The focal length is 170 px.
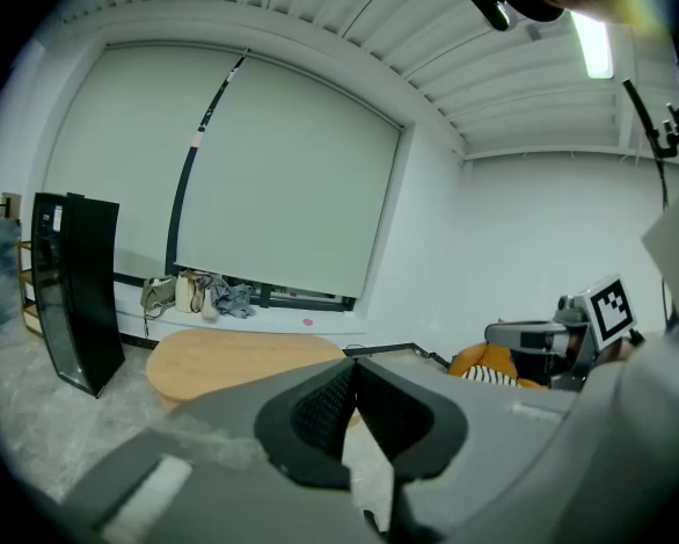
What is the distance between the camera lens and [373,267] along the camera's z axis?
1653 mm

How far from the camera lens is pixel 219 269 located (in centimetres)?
125.3

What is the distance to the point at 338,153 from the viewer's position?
52.63 inches

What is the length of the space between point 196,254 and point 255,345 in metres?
0.901

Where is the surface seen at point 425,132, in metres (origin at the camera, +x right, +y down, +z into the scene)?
(0.917, -1.501, 1.438)

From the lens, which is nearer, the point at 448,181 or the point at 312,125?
the point at 312,125

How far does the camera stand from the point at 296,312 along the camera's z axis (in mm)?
1569

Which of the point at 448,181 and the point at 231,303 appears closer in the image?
the point at 231,303

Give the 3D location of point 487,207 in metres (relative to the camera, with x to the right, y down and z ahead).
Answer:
(1.734, -0.759, 1.585)

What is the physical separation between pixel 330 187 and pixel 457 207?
1.644 metres

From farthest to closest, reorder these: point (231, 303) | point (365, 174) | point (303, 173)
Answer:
point (365, 174), point (303, 173), point (231, 303)

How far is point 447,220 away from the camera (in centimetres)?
184.1

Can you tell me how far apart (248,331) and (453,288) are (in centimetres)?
218.7

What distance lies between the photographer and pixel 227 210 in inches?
45.81

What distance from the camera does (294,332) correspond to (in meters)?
1.348

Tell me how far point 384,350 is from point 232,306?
5.312 ft

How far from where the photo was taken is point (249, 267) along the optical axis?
4.368 ft

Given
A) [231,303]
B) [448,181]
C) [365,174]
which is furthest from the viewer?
[448,181]

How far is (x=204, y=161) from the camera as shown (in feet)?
3.255

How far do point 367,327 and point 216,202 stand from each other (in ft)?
5.687

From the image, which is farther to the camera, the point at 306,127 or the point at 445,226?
the point at 445,226

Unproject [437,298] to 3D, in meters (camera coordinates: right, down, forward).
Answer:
(1.253, 0.351, 2.042)

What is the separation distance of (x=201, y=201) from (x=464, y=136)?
290.9cm
